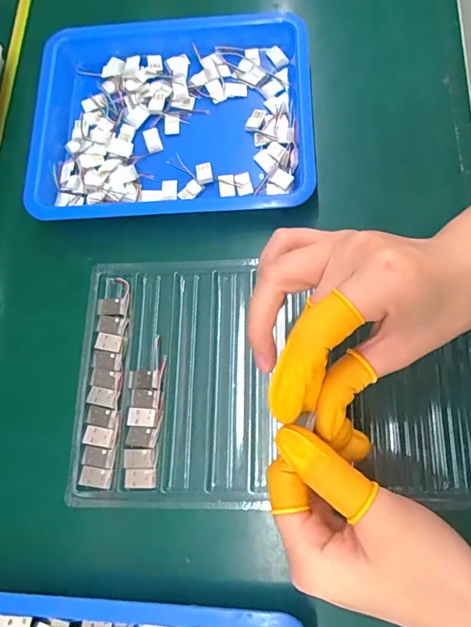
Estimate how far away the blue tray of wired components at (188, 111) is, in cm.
36.4
